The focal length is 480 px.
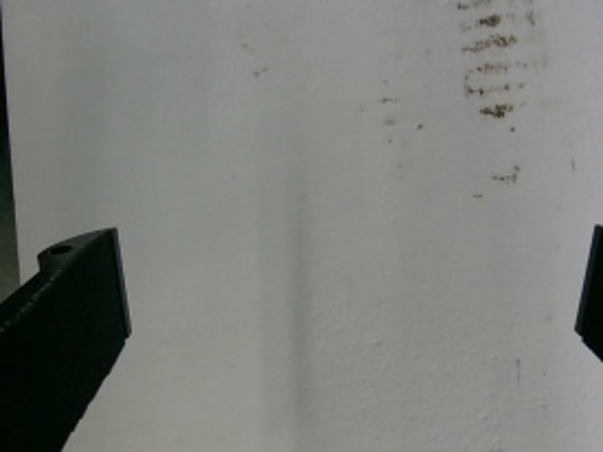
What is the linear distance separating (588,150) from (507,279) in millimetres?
78

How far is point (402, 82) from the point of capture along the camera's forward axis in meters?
0.23

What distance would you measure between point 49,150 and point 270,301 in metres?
0.13

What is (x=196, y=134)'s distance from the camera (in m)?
0.23

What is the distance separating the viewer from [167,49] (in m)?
0.23

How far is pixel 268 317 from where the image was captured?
0.762ft

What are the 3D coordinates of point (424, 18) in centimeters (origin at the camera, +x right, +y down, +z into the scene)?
(6.1, -10.4, 23.5)

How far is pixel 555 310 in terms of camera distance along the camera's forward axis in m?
0.24

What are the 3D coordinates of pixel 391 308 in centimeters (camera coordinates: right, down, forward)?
(4.4, 4.0, 23.5)

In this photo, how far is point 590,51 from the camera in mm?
239

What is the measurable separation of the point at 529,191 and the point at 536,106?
0.142 feet

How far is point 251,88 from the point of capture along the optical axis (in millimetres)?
232

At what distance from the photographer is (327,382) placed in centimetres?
23.3

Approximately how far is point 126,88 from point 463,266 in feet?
0.61

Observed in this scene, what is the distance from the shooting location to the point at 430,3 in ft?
0.77

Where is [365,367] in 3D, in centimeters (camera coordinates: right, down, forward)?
(3.1, 6.9, 23.4)

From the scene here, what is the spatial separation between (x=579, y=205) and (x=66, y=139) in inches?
10.08

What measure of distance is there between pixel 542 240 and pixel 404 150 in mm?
83
